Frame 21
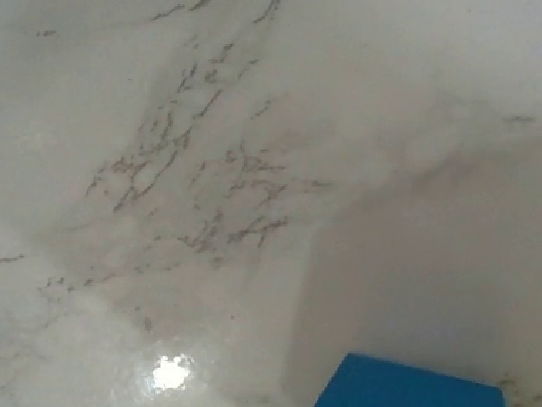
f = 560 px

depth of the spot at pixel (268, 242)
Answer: 12.2 centimetres
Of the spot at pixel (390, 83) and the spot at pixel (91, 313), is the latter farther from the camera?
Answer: yes
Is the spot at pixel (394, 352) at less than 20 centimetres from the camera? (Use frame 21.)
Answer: yes
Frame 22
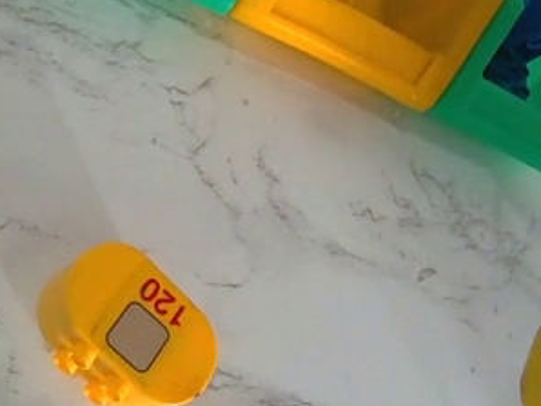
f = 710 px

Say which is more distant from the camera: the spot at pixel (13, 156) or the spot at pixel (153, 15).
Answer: the spot at pixel (153, 15)
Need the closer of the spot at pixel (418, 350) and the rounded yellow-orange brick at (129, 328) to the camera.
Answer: the rounded yellow-orange brick at (129, 328)
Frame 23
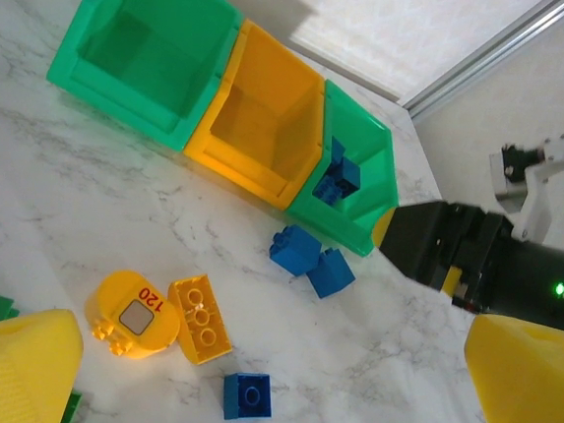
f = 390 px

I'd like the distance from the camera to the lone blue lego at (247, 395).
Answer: 29.5 centimetres
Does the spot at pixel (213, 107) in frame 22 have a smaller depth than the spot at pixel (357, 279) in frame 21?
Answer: no
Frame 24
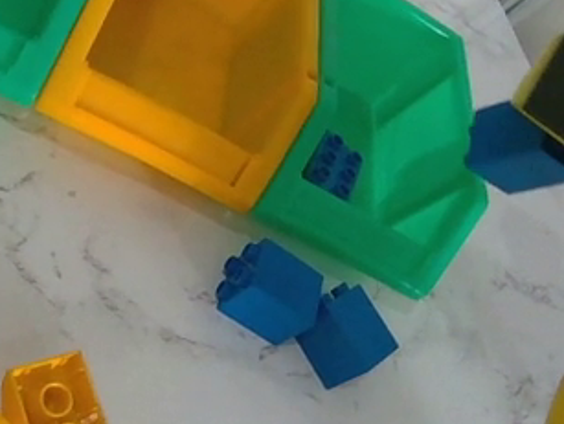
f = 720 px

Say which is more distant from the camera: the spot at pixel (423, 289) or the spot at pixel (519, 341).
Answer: the spot at pixel (519, 341)
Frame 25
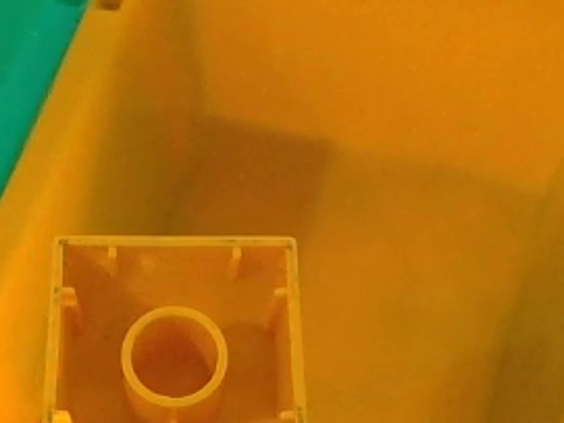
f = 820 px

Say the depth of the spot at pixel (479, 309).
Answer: 22.6 centimetres
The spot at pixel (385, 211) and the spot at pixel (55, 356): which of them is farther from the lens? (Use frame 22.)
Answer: the spot at pixel (385, 211)
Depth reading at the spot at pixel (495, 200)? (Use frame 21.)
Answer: 10.7 centimetres
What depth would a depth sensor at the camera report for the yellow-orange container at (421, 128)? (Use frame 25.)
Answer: 23.0 centimetres
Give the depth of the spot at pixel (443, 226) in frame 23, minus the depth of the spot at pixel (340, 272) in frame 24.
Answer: -16.3 centimetres
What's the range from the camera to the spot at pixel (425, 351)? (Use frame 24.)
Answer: 44.9 centimetres
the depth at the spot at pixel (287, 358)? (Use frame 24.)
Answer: 37.8 centimetres
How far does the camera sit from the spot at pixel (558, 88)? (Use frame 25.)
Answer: 20.2 centimetres
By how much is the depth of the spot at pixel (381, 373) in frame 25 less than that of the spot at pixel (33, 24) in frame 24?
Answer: 15.0 centimetres
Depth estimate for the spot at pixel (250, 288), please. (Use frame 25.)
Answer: 11.3 centimetres
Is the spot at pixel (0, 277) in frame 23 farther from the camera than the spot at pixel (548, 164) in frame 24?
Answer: no
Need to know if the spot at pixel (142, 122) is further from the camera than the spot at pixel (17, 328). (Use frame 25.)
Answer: yes
